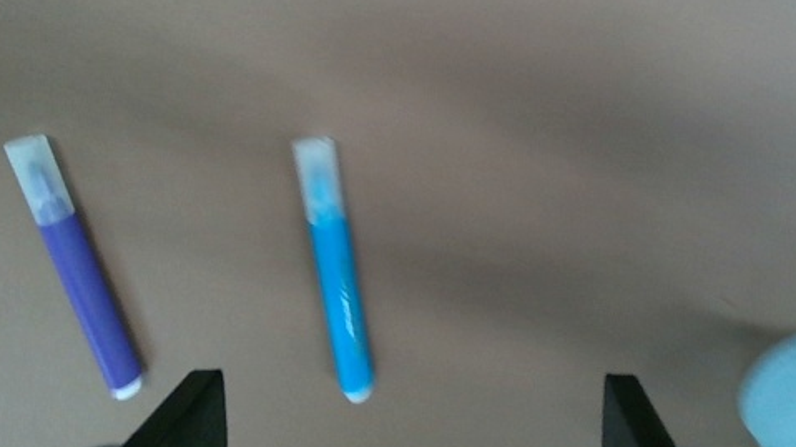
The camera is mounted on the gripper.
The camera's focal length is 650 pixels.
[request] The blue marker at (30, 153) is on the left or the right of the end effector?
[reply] That's left.
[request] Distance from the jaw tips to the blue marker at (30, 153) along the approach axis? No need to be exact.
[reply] About 11 centimeters, forward only.
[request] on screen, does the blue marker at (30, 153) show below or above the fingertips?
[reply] The blue marker at (30, 153) appears above the fingertips in the 2D image.
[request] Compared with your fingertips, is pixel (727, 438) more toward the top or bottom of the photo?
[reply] Pixel (727, 438) is nearer the bottom of the photo than the fingertips.
